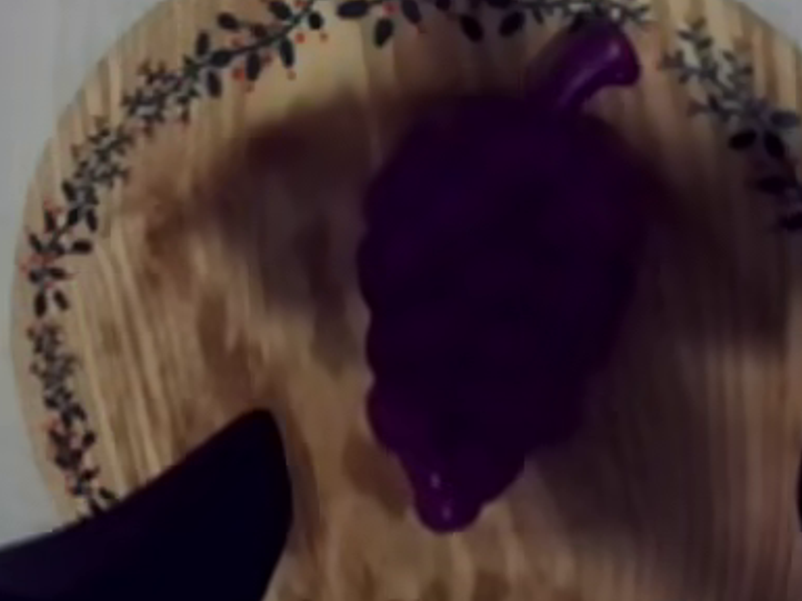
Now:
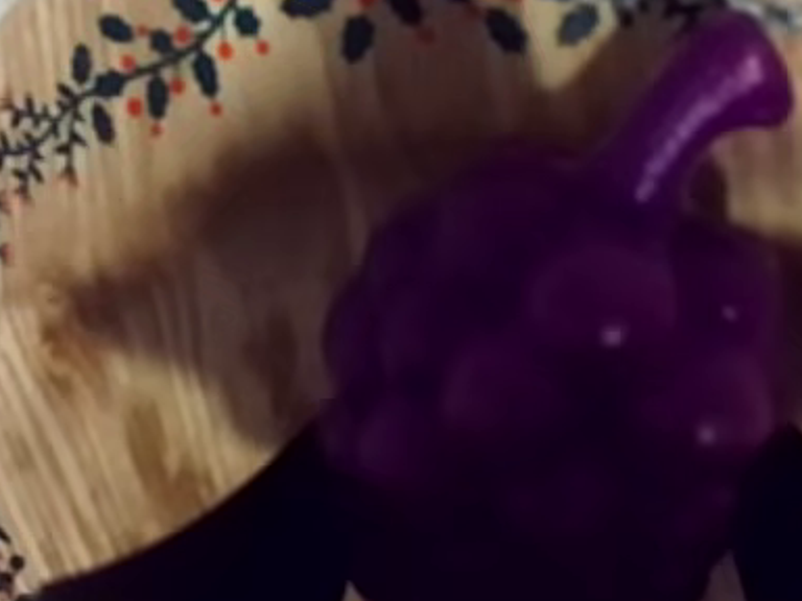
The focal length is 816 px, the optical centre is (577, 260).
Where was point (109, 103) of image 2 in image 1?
[219, 70]
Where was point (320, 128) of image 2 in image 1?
[358, 89]
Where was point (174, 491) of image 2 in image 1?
[228, 365]
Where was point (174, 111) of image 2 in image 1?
[263, 76]
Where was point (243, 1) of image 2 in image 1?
[314, 7]
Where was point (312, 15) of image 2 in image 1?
[355, 17]
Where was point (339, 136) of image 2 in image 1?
[369, 94]
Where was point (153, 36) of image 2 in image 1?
[253, 27]
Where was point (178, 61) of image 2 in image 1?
[269, 44]
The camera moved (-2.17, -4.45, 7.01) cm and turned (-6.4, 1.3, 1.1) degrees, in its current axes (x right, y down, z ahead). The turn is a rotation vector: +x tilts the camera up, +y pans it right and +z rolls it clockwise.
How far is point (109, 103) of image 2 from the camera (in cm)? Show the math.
In image 1: (219, 70)
Lens distortion: too large to triangulate
Depth by eye: about 12.4 cm
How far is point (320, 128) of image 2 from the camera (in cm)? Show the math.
In image 1: (358, 89)
Lens distortion: too large to triangulate
Depth by eye: about 12.5 cm
